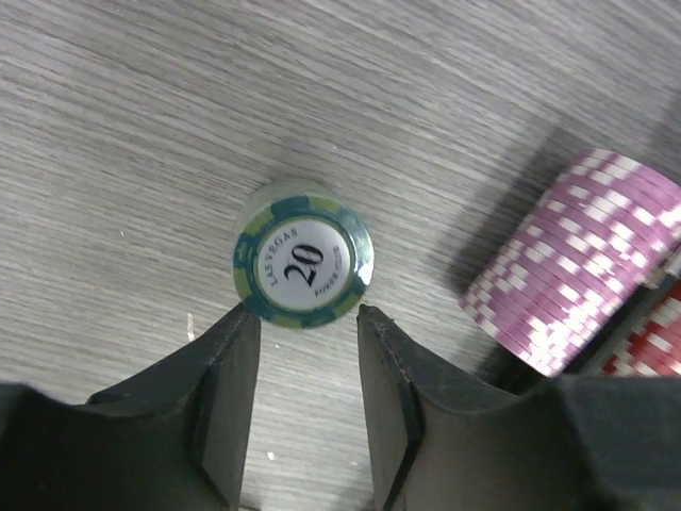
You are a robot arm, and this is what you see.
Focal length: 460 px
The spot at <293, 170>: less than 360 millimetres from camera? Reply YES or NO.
YES
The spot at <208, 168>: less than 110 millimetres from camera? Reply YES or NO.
NO
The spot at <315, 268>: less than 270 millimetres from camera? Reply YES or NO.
YES
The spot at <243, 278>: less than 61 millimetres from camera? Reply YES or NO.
NO
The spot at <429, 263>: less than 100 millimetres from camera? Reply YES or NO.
NO
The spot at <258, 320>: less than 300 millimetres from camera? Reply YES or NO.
YES
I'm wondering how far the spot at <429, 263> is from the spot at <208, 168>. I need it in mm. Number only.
86
